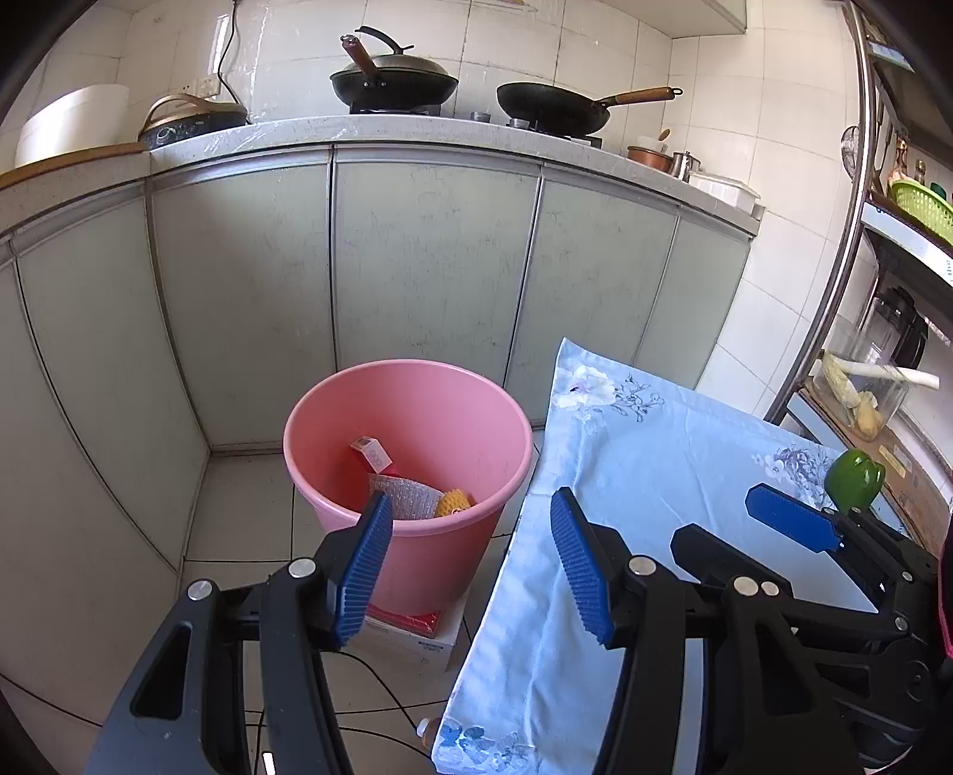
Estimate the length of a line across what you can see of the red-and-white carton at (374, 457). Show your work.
Actual size ~ 5.3 cm
Edges: (360, 437), (387, 475)
Size in pixels = sqrt((387 - 360)**2 + (475 - 437)**2) = 47 px
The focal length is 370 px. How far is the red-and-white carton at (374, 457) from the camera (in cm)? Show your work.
Distance = focal length * actual size / size in pixels = 370 * 5.3 / 47 = 41.7 cm
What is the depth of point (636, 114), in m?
0.99
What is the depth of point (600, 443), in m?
0.34
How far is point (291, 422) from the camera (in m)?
0.30
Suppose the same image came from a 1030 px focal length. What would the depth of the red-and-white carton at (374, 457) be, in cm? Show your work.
Distance = focal length * actual size / size in pixels = 1030 * 5.3 / 47 = 116.1 cm
